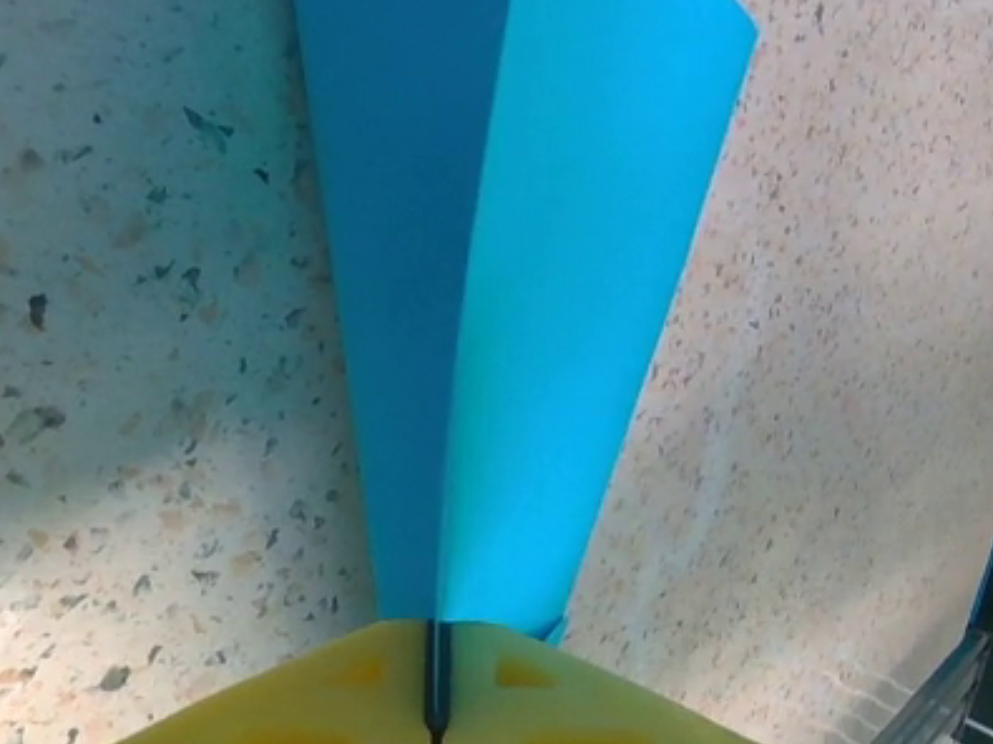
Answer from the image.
What left/right and up/down correction puts the creased teal paper sheet at pixel (x=554, y=227) dead ahead of the jaws (centimeters)? Reply in plain English.

The move is 1.5 centimeters right and 2.4 centimeters up.

Compute the depth of the creased teal paper sheet at pixel (x=554, y=227) in camera coordinates. Use centimeters. Reply in plain English.

It's about 13.1 centimeters away.

